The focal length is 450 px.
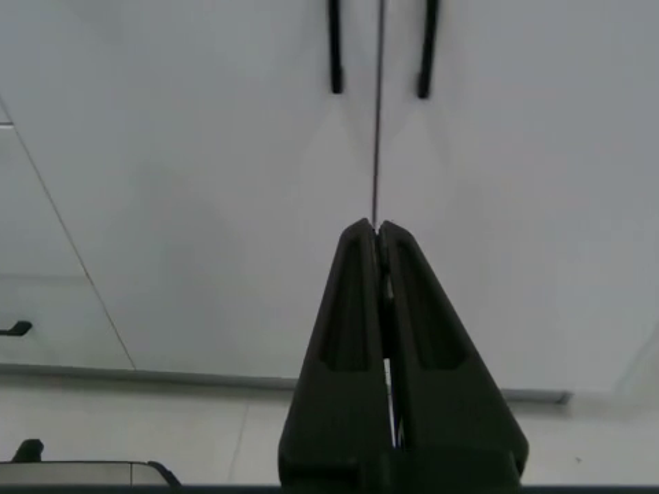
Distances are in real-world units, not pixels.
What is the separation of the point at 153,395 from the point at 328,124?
61.4 centimetres

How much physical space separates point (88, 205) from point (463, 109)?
1.400 feet

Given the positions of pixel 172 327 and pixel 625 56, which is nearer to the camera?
pixel 625 56

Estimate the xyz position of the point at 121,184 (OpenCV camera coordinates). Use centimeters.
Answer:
(-23.0, -6.9, 50.2)

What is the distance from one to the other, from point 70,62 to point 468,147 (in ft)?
1.255

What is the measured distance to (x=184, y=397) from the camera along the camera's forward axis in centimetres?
79.3

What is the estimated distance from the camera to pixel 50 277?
614mm

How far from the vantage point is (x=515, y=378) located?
2.137 ft

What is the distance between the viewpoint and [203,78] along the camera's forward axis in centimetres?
41.6

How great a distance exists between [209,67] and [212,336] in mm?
387

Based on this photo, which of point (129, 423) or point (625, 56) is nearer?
point (625, 56)

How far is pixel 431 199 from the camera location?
0.464m

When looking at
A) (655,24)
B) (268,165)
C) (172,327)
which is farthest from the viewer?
(172,327)

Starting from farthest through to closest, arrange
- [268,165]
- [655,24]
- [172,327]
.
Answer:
[172,327], [268,165], [655,24]

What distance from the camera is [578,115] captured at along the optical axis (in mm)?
394

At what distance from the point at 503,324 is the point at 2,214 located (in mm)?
640

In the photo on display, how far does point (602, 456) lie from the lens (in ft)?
2.246

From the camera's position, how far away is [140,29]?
0.395 metres

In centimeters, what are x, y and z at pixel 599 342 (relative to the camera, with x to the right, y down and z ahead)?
(36.4, 12.9, 58.3)

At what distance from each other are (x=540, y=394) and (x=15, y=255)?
0.838m

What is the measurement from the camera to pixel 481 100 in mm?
394

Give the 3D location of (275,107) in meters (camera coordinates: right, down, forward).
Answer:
(-0.051, -0.133, 0.428)
